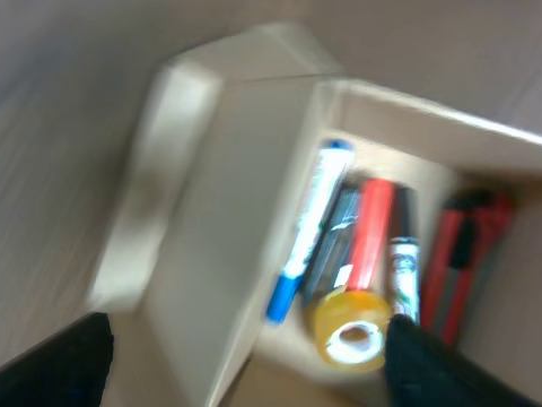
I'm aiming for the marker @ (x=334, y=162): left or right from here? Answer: right
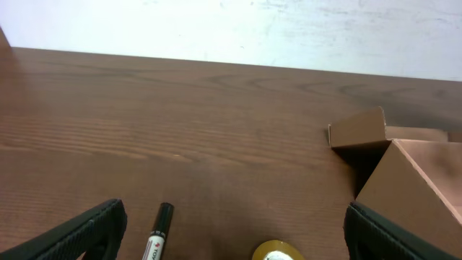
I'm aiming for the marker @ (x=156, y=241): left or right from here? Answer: left
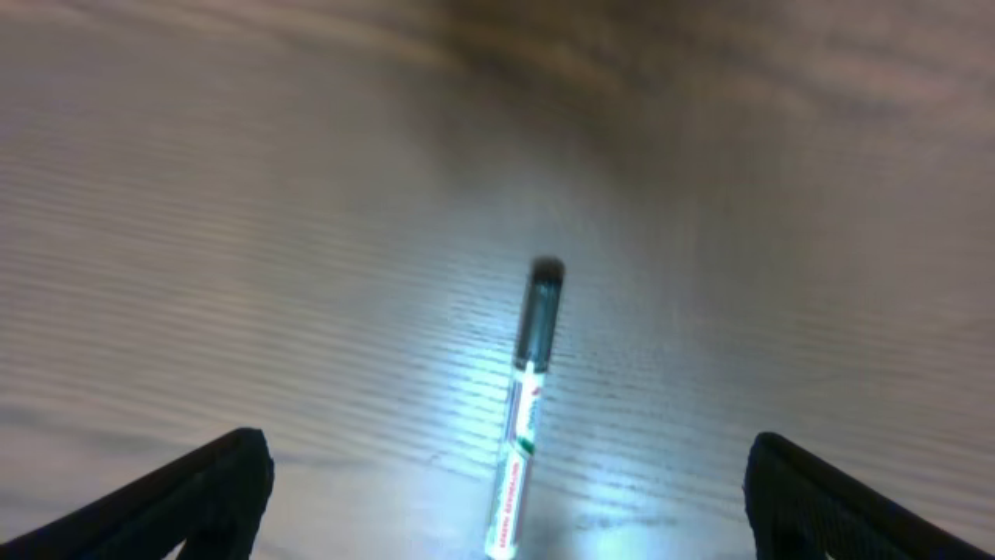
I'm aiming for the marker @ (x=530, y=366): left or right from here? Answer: right
